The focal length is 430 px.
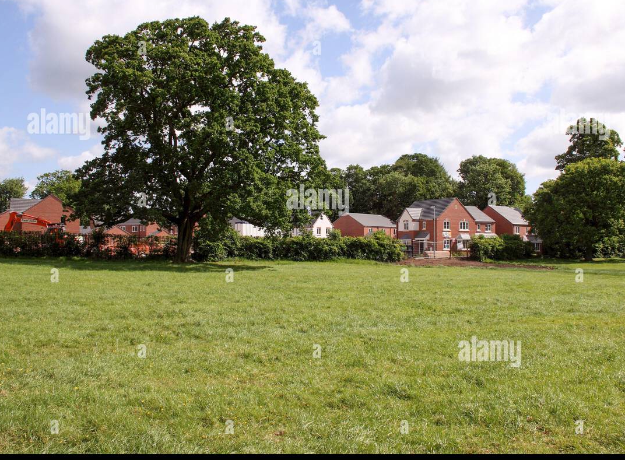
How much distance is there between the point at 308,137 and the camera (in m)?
28.8

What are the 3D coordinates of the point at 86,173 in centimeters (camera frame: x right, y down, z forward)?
(-1420, -356, 2720)

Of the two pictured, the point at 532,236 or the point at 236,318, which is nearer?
the point at 236,318

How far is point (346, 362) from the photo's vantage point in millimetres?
6988

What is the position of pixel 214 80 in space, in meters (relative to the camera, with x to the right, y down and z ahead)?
(-5.83, -8.85, 25.53)

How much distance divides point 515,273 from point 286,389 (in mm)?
27566

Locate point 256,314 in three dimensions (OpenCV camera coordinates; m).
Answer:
(-1.41, 2.14, 10.95)

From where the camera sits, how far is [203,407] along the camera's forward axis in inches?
202

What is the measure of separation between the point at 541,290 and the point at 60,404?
56.2 feet

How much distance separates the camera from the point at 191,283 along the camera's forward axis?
17402mm

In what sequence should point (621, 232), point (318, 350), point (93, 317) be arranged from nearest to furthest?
1. point (318, 350)
2. point (93, 317)
3. point (621, 232)

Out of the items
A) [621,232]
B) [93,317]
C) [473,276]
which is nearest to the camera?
[93,317]

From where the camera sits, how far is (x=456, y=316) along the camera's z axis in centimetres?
1112

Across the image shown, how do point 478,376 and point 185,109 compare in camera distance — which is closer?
point 478,376

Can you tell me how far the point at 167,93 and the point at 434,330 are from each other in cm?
2141

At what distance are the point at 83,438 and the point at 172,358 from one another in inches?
108

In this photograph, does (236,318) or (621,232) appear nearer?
(236,318)

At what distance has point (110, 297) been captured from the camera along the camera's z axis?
42.2 ft

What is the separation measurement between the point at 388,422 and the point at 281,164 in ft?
79.6

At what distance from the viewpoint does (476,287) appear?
58.1ft

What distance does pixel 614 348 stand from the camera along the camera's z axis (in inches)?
320

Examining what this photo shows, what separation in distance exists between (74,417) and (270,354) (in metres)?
3.25

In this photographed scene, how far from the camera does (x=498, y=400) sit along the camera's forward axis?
5450 millimetres
